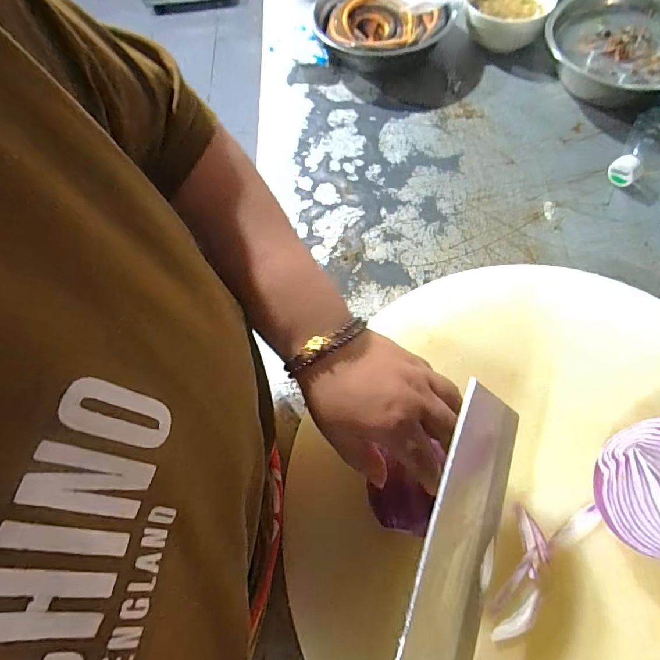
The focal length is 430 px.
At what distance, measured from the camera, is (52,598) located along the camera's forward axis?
5.77 inches

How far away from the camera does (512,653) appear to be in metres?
0.293

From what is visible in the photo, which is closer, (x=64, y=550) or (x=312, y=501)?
(x=64, y=550)

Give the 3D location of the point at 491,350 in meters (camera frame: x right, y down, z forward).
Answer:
(0.147, 0.018, 0.376)

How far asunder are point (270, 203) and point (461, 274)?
0.207 metres

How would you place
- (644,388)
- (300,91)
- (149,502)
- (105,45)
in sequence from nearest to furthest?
(149,502) < (105,45) < (644,388) < (300,91)

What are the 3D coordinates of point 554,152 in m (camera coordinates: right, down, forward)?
(0.290, -0.229, 0.514)

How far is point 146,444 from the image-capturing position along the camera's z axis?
0.561 ft

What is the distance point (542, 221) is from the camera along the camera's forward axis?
1.559 ft

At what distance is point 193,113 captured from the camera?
27.4 centimetres

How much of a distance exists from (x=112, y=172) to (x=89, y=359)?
0.083 m

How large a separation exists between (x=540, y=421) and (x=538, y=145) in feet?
1.208

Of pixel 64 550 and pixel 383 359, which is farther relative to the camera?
pixel 383 359

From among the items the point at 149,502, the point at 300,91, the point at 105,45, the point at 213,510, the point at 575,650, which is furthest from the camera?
the point at 300,91

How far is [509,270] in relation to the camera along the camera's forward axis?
404 mm

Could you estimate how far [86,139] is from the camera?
183 mm

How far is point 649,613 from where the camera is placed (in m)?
0.290

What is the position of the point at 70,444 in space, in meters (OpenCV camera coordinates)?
(-0.084, 0.037, 0.154)

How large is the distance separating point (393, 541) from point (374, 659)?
0.237ft

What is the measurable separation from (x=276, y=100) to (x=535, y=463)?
0.579 meters

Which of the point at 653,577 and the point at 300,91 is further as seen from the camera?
the point at 300,91

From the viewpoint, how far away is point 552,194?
487mm

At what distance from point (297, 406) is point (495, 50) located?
0.568 metres
